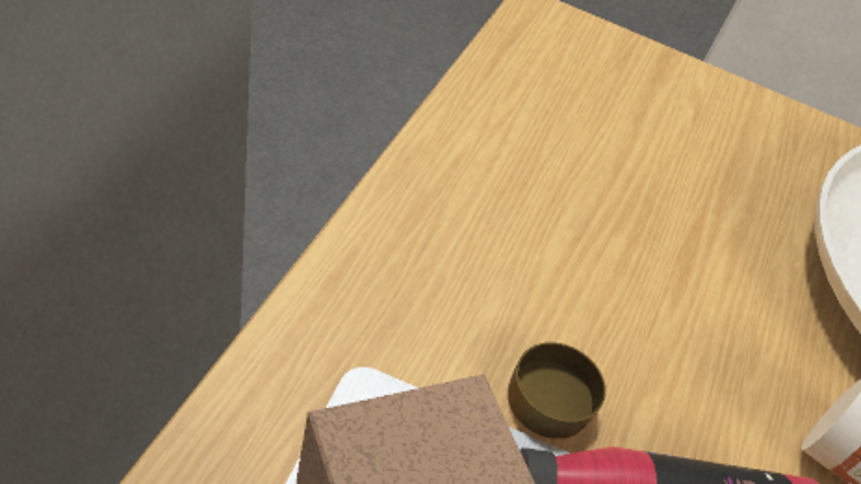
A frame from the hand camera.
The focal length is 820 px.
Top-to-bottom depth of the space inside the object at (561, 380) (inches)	0.6
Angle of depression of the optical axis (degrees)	46
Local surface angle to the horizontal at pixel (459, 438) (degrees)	0
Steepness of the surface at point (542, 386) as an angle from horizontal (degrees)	0
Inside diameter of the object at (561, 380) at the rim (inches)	1.8
